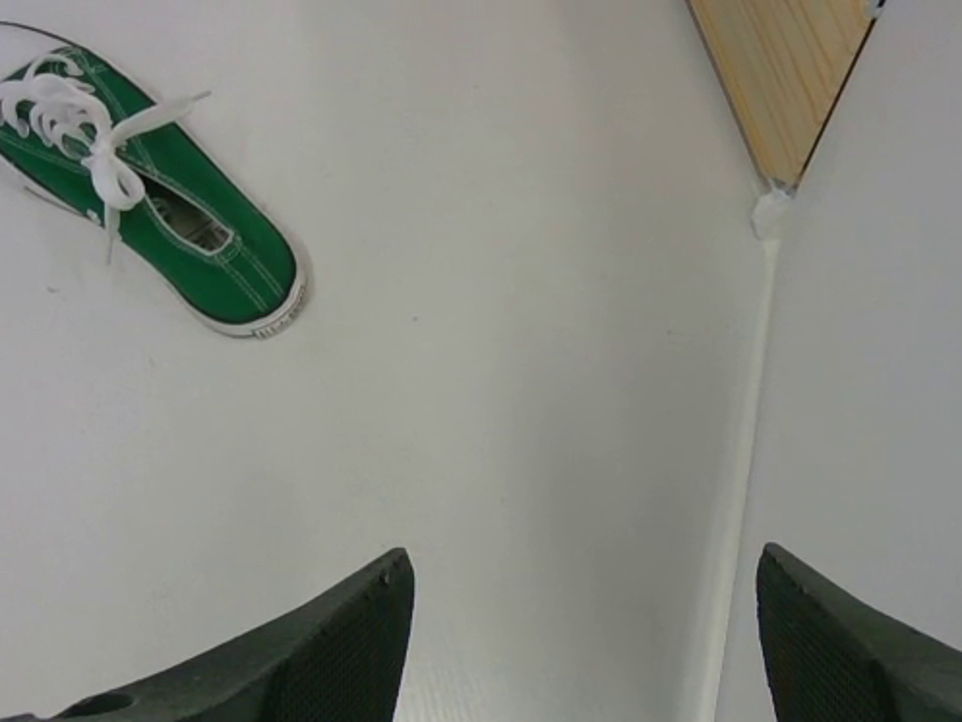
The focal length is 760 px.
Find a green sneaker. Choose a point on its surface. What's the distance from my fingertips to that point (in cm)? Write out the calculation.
Where the fingertips would meet: at (579, 562), depth: about 14.9 cm
Green sneaker: at (105, 153), depth: about 36.9 cm
Ahead = object depth - fingertip depth = 36.9 - 14.9 = 22.0 cm
Right of the fingertips: about -23.6 cm
Down from the fingertips: about -17.3 cm
Distance = sqrt(ahead^2 + right^2 + down^2) = sqrt(22.0^2 + (-23.6)^2 + (-17.3)^2) = 36.6 cm
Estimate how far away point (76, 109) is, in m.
0.388
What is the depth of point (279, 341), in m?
0.435
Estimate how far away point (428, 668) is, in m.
0.392
